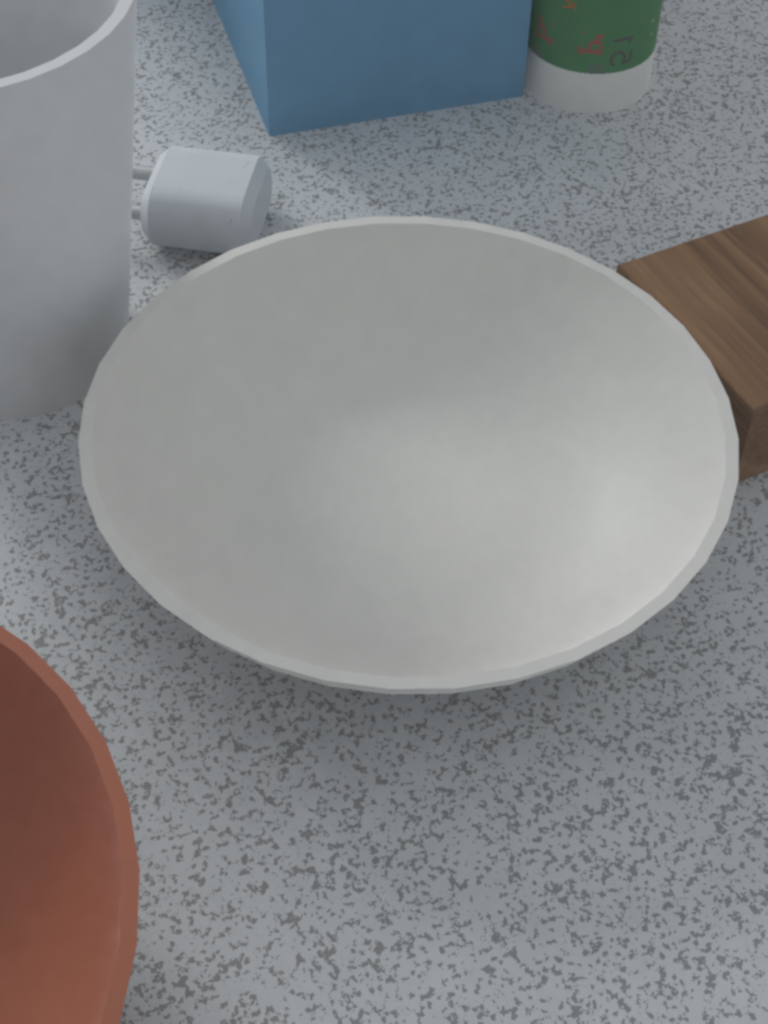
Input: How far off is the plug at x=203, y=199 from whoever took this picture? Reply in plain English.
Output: About 46 centimetres.
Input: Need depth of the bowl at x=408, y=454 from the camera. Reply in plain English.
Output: 41 centimetres, roughly.
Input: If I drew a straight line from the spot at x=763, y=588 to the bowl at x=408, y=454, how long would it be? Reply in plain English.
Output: Around 10 centimetres, point to point.
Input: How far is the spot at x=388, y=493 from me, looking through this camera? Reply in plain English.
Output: Estimated at 40 centimetres.
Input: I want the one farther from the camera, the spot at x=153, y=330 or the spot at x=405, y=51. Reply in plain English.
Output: Probably the spot at x=405, y=51.
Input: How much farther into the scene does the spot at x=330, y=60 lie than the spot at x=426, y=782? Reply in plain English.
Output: Estimated 15 centimetres.
